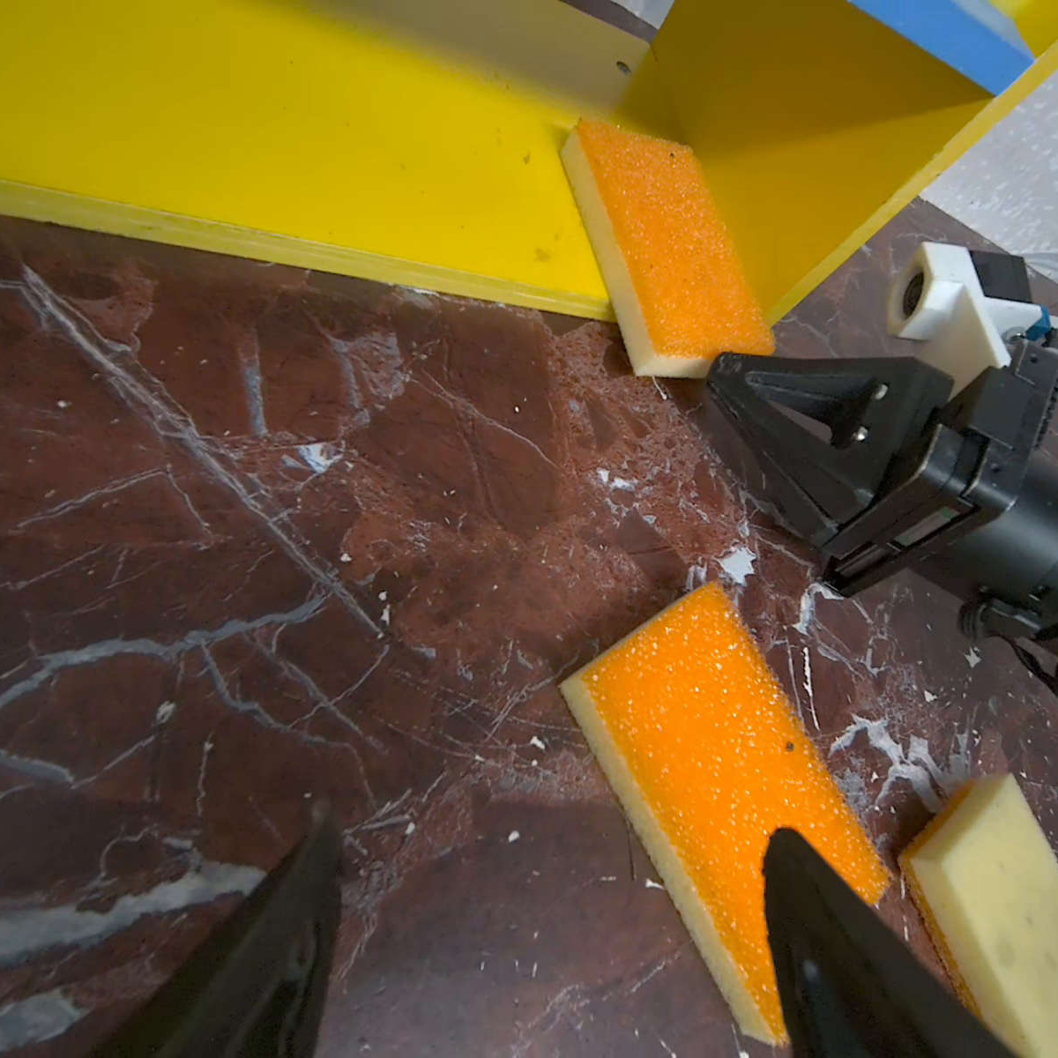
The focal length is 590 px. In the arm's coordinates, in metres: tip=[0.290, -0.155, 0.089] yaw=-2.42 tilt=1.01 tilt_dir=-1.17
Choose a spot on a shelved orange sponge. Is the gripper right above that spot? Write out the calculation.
Shelved orange sponge: at (681, 707)
Where the gripper would land: (405, 861)
Gap right in the image ≈ 0.083 m
Gap up in the image ≈ 0.041 m
Image right, in the arm's axes = (cos(yaw), sin(yaw)) = (cos(-2.42), sin(-2.42)) = (-0.751, -0.661)
Image up, in the arm's axes = (-sin(yaw), cos(yaw)) = (0.661, -0.751)
Move = gap right × image right + gap up × image up = 0.083 × (-0.751, -0.661) + 0.041 × (0.661, -0.751) = (-0.035, -0.086) m
Target = tip + move = (0.290, -0.155) + (-0.035, -0.086) = (0.255, -0.241) m
Distance to move = √((-0.035)² + (-0.086)²) = 0.093 m
Lined up (within 0.02 m)? 0.093 ≥ 0.02, so no
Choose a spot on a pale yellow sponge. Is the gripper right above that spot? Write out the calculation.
Pale yellow sponge: at (1022, 949)
Where the gripper would land: (405, 861)
Gap right in the image ≈ 0.229 m
Gap up in the image ≈ -0.030 m
Image right, in the arm's axes = (cos(yaw), sin(yaw)) = (cos(-2.42), sin(-2.42)) = (-0.751, -0.661)
Image up, in the arm's axes = (-sin(yaw), cos(yaw)) = (0.661, -0.751)
Move = gap right × image right + gap up × image up = 0.229 × (-0.751, -0.661) + (-0.030) × (0.661, -0.751) = (-0.192, -0.129) m
Target = tip + move = (0.290, -0.155) + (-0.192, -0.129) = (0.098, -0.284) m
Distance to move = √((-0.192)² + (-0.129)²) = 0.231 m
Lined up (within 0.02 m)? 0.231 ≥ 0.02, so no
